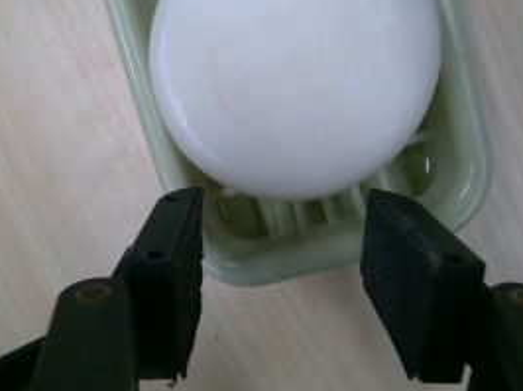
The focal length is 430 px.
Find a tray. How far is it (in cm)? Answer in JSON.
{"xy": [274, 242], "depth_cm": 12.5}
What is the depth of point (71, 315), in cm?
6.2
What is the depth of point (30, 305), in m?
0.17
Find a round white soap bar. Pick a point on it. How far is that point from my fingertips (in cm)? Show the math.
Where the fingertips would meet: at (275, 213), depth: about 11.2 cm
Round white soap bar: at (295, 55), depth: about 8.9 cm
Ahead = object depth - fingertip depth = 8.9 - 11.2 = -2.3 cm
Right of the fingertips: about 0.3 cm
Down from the fingertips: about -3.4 cm
Straight-line distance = sqrt(ahead^2 + right^2 + down^2) = sqrt((-2.3)^2 + 0.3^2 + (-3.4)^2) = 4.1 cm
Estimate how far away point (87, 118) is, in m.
0.15
